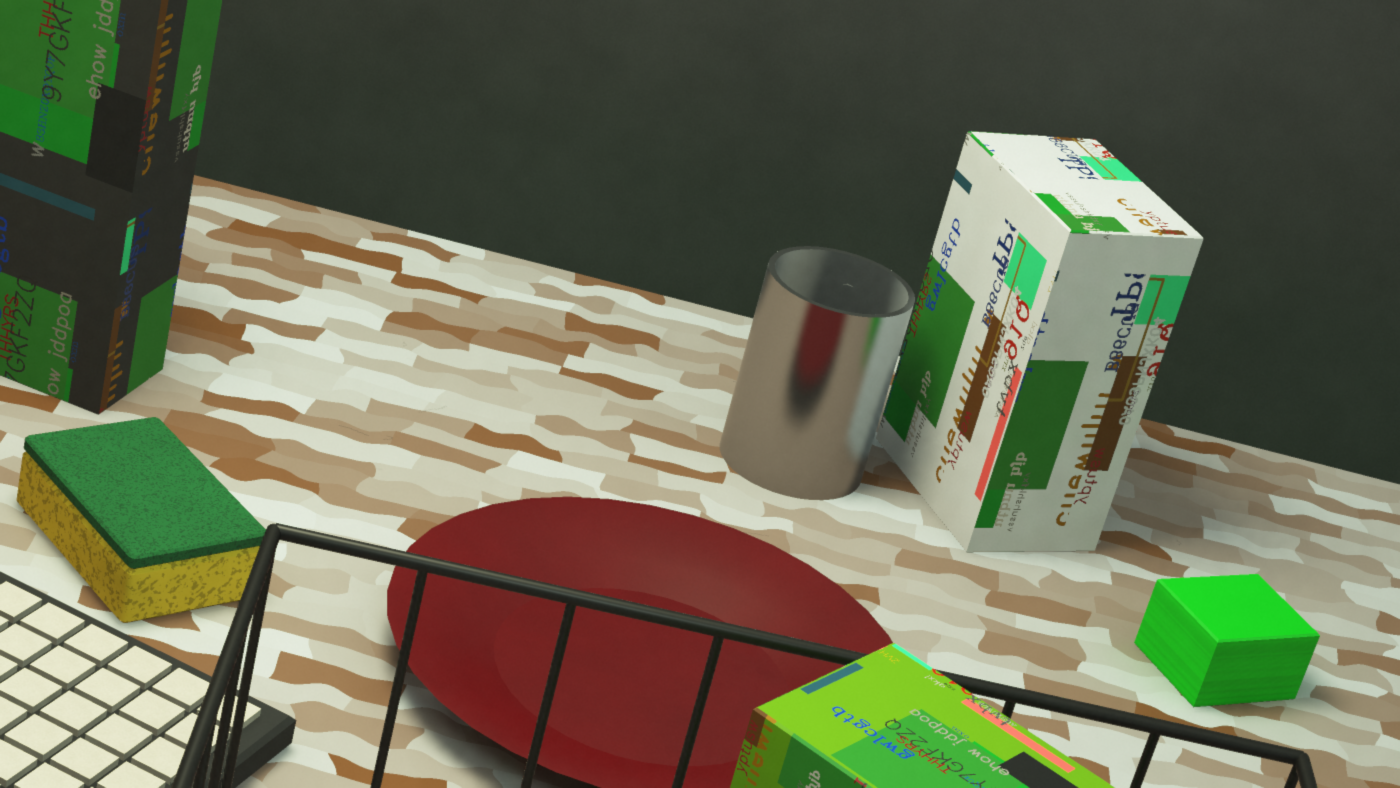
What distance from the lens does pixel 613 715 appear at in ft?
3.381

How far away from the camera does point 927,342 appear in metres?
1.246

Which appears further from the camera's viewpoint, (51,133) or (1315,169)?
(1315,169)

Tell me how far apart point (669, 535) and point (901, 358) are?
0.185 m

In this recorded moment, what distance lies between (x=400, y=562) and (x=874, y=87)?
0.708 m

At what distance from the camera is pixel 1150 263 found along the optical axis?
3.824 ft

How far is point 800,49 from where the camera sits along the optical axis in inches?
58.74

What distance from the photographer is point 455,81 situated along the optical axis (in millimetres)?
1520

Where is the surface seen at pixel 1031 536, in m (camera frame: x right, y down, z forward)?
(0.148, 0.063, 1.222)

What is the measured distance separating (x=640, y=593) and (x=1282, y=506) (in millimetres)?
374

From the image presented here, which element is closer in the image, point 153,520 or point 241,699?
point 241,699

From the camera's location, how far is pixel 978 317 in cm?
120.6

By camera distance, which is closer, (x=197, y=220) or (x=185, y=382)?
(x=185, y=382)

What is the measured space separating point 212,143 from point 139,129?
1.546 feet

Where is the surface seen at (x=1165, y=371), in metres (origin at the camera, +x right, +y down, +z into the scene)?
(0.264, -0.013, 1.554)

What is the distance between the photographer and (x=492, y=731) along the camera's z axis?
978 millimetres

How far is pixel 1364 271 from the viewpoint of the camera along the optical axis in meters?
1.516
